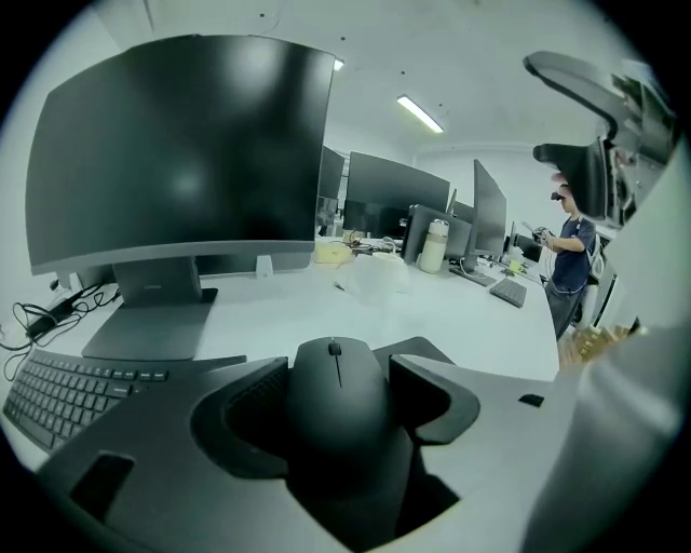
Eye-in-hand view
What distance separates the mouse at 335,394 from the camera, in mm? Roughly 84mm from the viewpoint.
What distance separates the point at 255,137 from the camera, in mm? Roughly 142mm from the viewpoint.
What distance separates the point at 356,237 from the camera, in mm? Roughly 881mm from the viewpoint.
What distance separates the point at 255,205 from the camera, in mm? Roughly 171mm from the viewpoint.
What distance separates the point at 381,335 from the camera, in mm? Roughly 249mm from the viewpoint.
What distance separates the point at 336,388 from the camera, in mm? Roughly 89mm from the viewpoint.
